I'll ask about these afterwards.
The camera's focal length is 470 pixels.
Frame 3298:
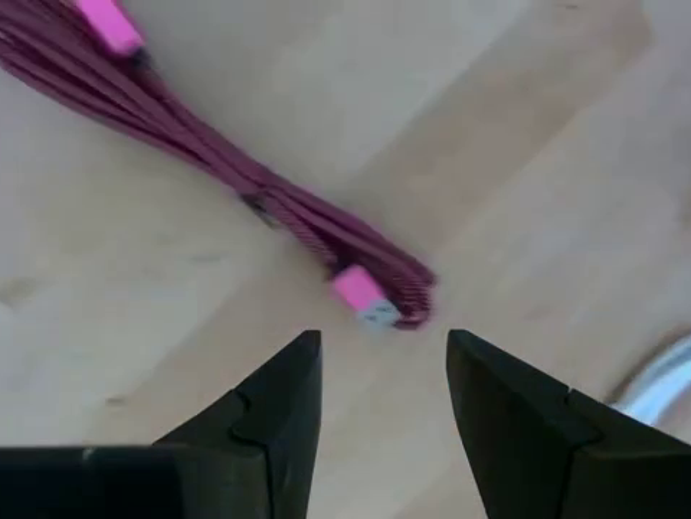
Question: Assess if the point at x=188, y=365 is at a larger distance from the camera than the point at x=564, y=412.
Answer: yes

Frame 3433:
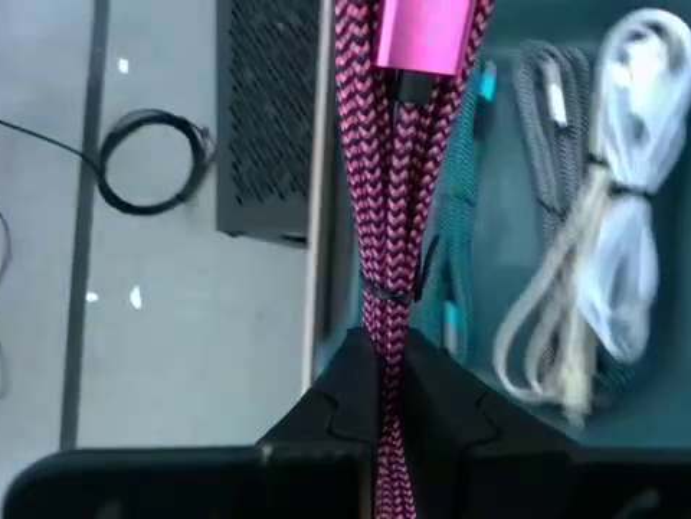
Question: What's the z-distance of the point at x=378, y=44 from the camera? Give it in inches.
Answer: 3.2

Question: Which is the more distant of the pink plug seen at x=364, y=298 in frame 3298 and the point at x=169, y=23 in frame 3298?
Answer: pink plug seen at x=364, y=298 in frame 3298

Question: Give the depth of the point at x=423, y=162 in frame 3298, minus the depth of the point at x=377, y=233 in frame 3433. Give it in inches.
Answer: 3.4

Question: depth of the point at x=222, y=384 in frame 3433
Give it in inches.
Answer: 48.1

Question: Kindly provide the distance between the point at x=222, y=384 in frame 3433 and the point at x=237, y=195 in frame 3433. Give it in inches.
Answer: 30.6

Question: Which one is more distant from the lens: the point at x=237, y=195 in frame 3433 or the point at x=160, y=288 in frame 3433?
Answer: point at x=160, y=288 in frame 3433

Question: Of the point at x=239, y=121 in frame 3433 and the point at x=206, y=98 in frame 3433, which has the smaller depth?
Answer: point at x=239, y=121 in frame 3433

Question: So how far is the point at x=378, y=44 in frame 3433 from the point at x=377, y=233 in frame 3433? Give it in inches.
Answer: 1.3

